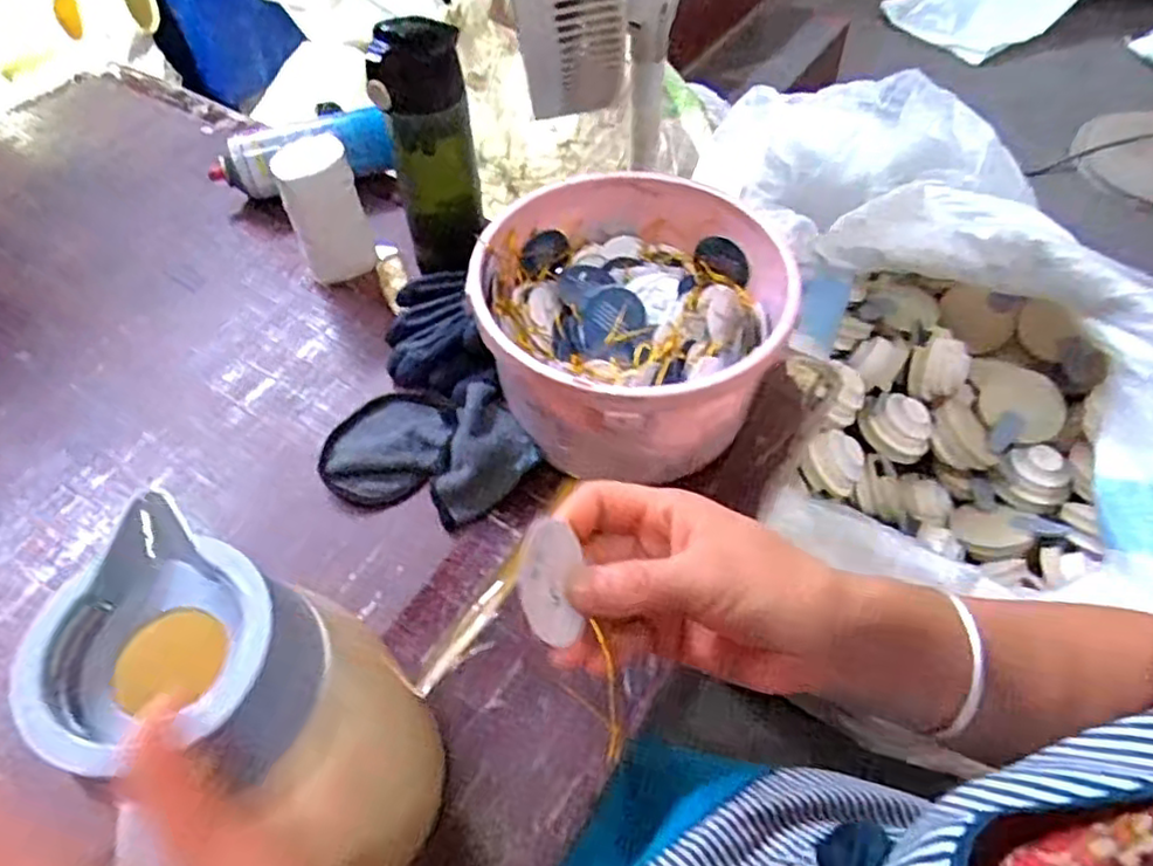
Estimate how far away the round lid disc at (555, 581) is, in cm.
30.1
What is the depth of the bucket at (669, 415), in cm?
56.7
